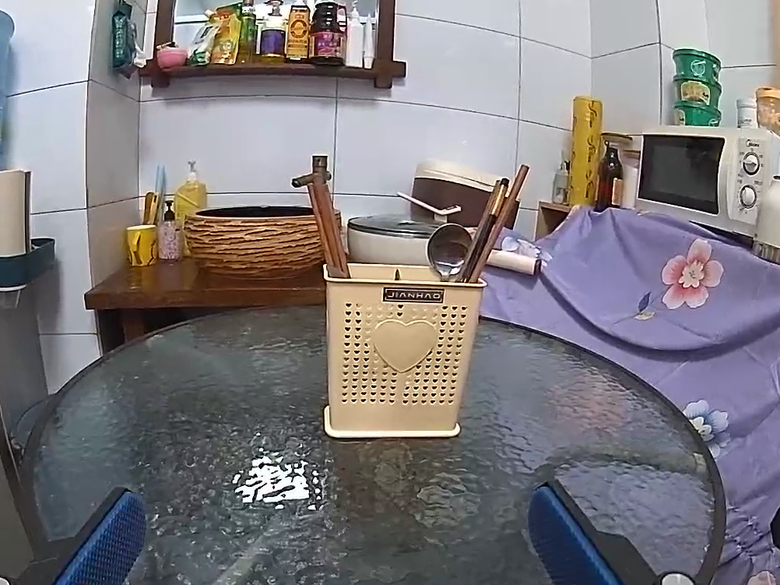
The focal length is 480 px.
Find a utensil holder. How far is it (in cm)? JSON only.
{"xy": [398, 337], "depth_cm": 41.8}
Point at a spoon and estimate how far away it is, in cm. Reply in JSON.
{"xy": [449, 242], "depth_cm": 44.9}
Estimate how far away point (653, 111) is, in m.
1.045
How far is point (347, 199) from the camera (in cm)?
139.2
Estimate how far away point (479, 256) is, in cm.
44.2
